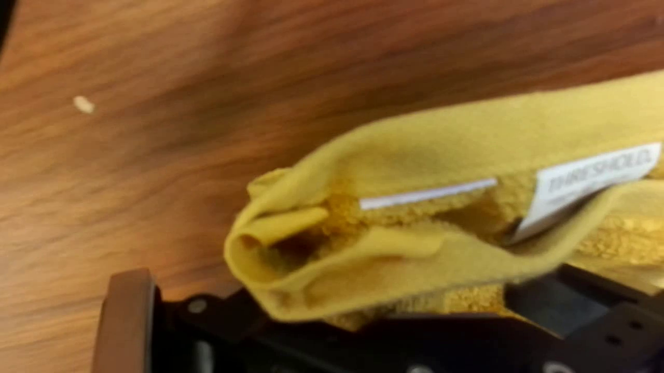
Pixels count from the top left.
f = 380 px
Input: Please compare the spot at x=186, y=316 and the spot at x=30, y=130 and say which is nearer to the camera.
Output: spot at x=186, y=316
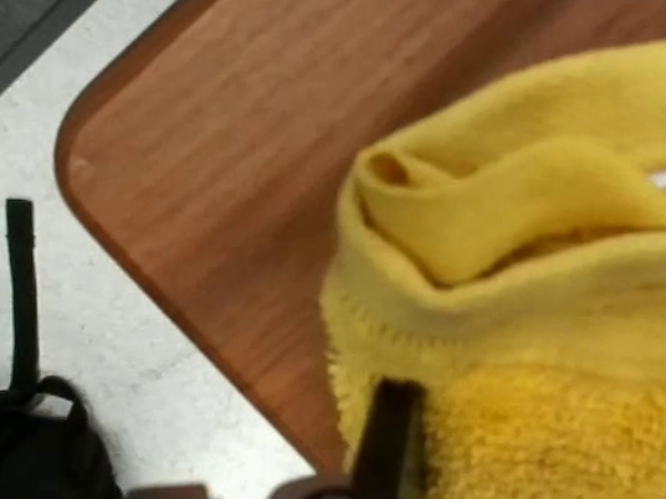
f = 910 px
Input: Please compare the spot at x=259, y=385 and the spot at x=224, y=402 and say which is nearer to the camera.
Output: spot at x=259, y=385
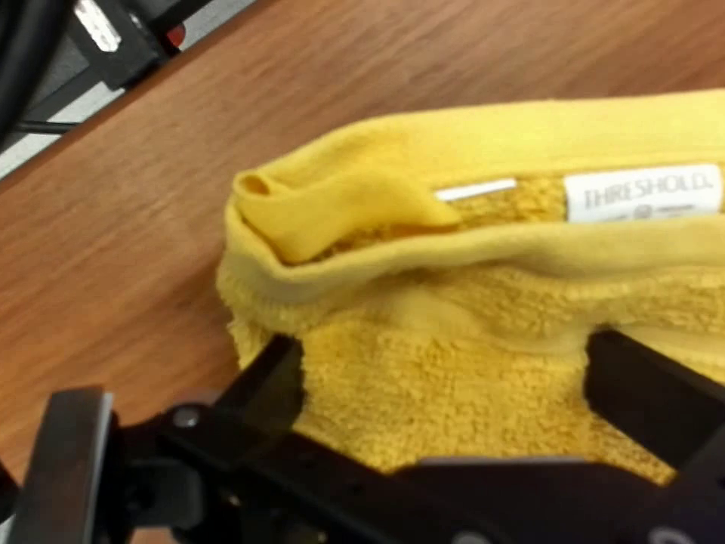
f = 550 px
Input: Please compare the spot at x=566, y=504 and the yellow towel at x=432, y=295 and say which is nearer to the camera.
Output: spot at x=566, y=504
